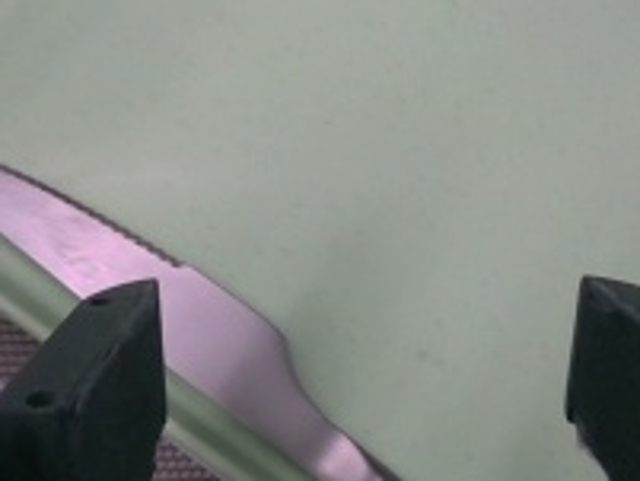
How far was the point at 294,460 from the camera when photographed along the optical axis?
0.483 feet

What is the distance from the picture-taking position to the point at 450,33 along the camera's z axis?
177 millimetres

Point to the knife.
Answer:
(173, 313)

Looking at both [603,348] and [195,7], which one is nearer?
[603,348]

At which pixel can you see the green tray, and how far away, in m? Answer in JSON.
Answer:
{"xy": [593, 87], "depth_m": 0.178}

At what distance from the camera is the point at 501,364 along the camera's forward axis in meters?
0.158

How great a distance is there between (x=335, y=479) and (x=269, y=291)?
44 mm

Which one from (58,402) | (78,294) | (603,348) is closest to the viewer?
(58,402)

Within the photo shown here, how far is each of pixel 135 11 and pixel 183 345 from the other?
0.082 metres

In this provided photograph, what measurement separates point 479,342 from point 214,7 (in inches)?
4.04

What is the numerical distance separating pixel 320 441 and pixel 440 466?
28 mm

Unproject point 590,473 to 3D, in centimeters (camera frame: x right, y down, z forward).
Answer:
(6.1, 5.3, 15.5)

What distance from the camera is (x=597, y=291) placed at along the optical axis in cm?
9.6

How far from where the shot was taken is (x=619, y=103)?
7.00 inches

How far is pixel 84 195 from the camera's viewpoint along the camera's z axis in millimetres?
158

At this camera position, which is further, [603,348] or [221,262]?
[221,262]

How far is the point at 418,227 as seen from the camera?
16.4cm

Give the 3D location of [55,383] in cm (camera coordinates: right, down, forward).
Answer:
(-2.8, 1.5, 7.1)

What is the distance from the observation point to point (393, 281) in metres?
0.160
